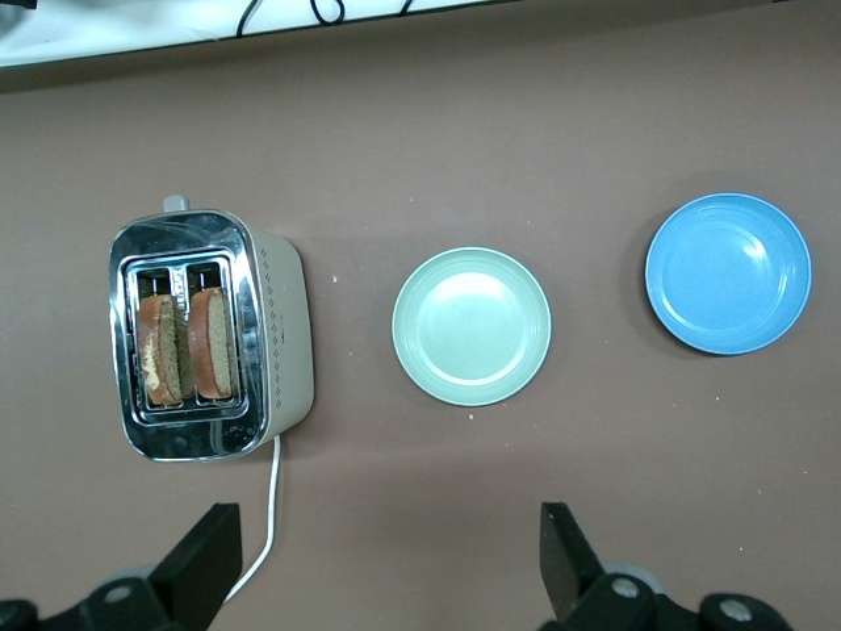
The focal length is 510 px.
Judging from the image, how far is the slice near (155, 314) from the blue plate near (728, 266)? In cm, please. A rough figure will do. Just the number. 65
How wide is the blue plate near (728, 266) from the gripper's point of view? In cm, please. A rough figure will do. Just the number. 19
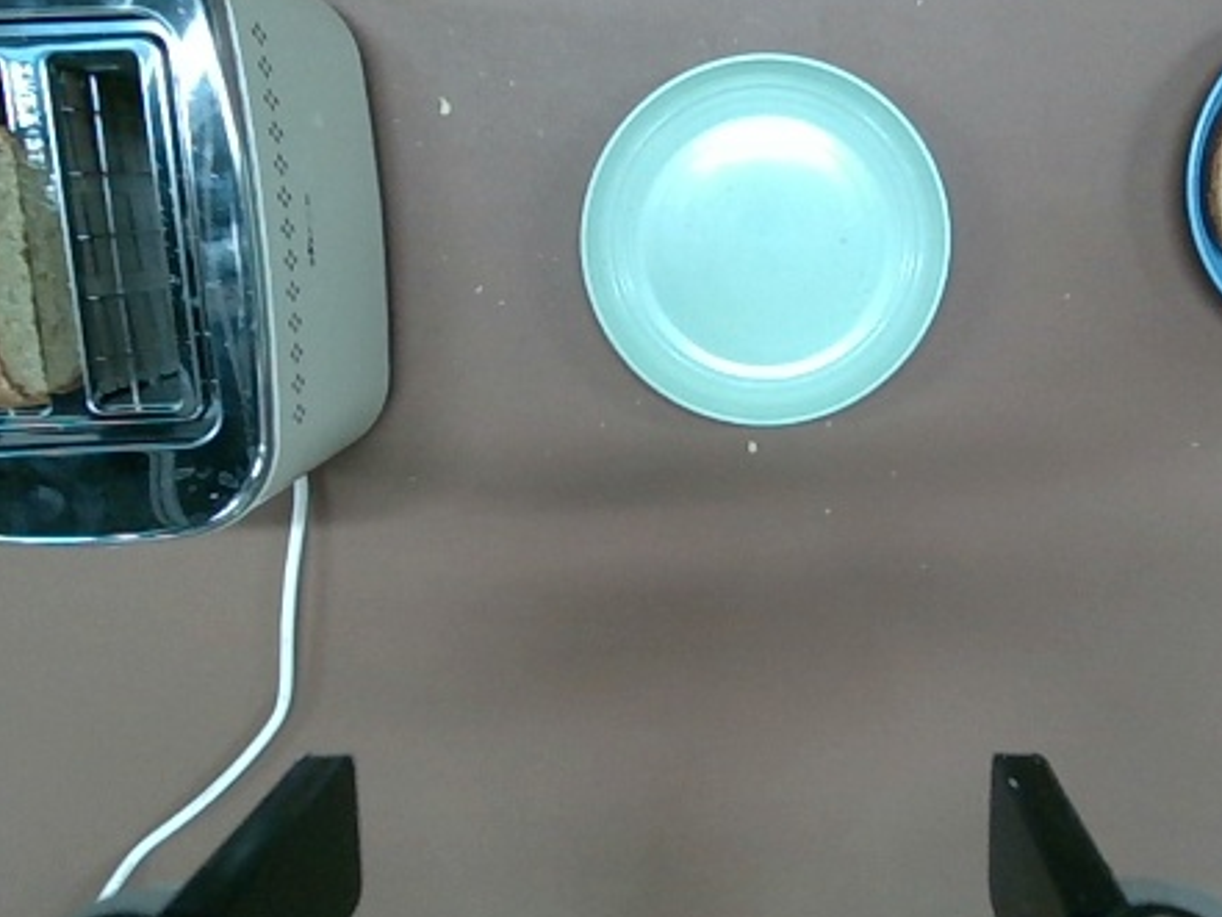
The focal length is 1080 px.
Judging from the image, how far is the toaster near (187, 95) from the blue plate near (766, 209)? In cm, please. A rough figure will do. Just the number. 29
